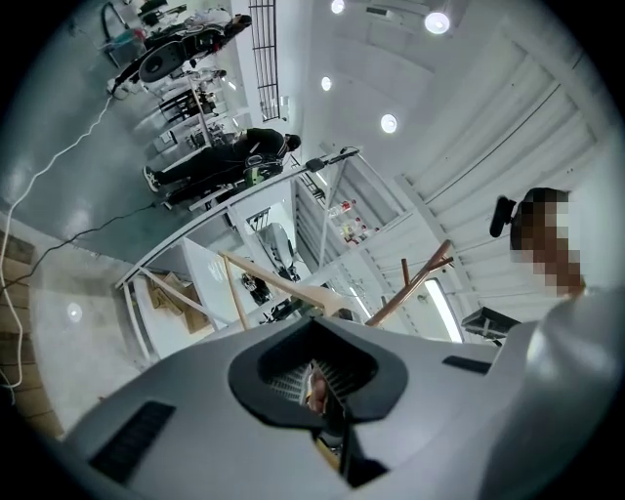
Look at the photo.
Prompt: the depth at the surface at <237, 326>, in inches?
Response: 21.2 in

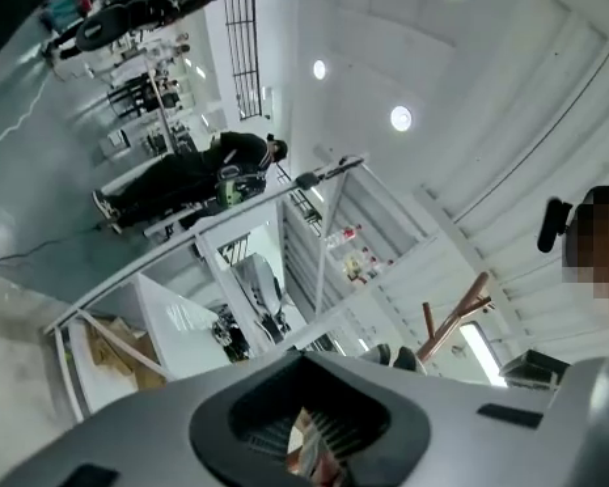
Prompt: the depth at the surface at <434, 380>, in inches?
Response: 2.5 in

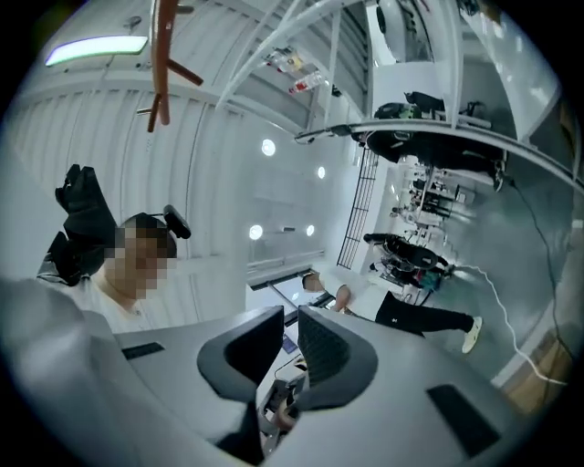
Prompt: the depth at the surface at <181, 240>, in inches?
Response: 54.8 in

